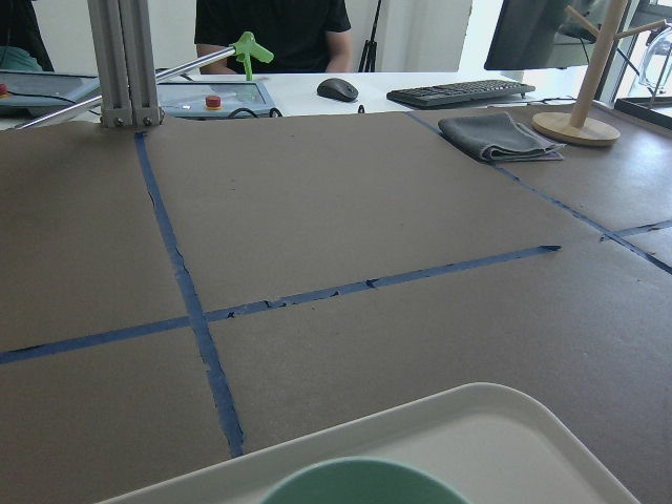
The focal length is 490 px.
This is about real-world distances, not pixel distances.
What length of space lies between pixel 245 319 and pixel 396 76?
131.9 cm

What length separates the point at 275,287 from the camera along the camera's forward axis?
35.7cm

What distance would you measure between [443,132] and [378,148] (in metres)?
0.134

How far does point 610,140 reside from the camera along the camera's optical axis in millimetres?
708

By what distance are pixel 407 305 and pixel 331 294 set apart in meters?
0.056

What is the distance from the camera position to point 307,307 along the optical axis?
34.0 centimetres

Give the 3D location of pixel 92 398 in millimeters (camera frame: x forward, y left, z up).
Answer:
(258, 129, -76)

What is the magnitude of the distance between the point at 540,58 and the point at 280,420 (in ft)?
3.383

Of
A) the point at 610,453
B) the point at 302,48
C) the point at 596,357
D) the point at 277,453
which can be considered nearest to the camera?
the point at 277,453

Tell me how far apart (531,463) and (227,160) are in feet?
1.409

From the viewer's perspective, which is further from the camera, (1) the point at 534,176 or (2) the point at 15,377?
(1) the point at 534,176

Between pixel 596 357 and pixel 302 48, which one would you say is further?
pixel 302 48

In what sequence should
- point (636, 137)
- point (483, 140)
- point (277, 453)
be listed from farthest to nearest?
point (636, 137) → point (483, 140) → point (277, 453)

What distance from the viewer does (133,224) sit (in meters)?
0.413

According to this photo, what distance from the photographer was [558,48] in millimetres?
1049

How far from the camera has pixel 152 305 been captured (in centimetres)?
32.7

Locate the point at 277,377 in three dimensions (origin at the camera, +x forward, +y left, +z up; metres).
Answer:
(0.283, 0.034, -0.071)

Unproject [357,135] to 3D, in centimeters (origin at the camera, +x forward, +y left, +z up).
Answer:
(65.6, -2.8, 16.0)

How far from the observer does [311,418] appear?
0.855ft

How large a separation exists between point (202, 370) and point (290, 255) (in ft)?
0.446

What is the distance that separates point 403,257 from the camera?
1.332 feet

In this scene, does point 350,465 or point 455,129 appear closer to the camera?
point 350,465

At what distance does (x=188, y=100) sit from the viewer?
38.43 inches
